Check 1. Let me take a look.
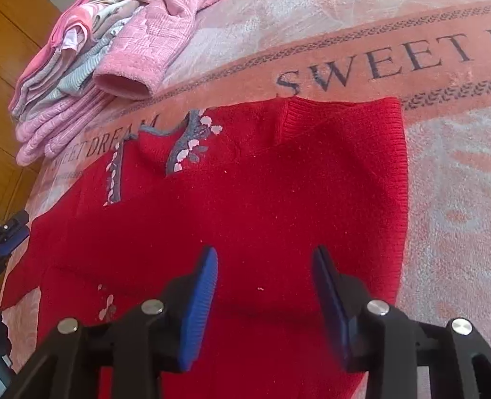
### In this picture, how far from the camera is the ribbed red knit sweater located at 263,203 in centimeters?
19.3 cm

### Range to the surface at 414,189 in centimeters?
15.3 cm

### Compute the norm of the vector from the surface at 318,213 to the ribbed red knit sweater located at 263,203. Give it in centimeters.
4.0 cm

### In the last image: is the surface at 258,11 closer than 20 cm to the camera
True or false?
false

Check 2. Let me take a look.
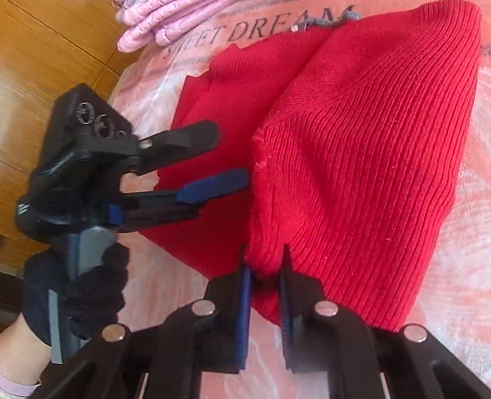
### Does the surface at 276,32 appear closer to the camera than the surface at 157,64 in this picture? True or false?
true

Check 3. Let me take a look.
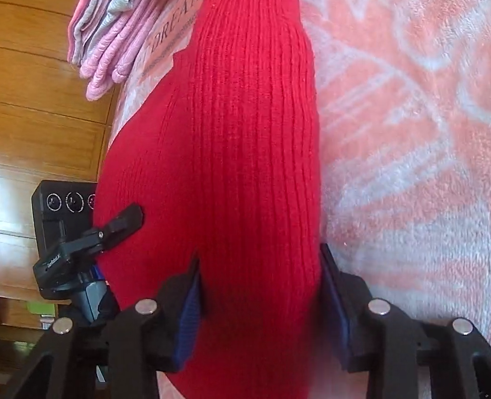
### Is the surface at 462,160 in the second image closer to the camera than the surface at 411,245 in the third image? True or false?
false

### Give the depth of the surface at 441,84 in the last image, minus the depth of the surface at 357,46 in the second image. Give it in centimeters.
-11.4 cm

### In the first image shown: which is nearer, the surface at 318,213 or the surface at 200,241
the surface at 318,213

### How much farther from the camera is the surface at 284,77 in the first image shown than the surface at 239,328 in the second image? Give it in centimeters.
18.2 cm

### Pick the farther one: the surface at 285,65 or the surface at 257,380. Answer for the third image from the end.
the surface at 285,65

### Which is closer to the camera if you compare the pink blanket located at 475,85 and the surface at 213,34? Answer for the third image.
the pink blanket located at 475,85

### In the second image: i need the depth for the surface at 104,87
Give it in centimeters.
152.4 cm

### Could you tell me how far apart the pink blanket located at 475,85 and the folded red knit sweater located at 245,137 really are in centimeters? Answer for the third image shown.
8.1 cm

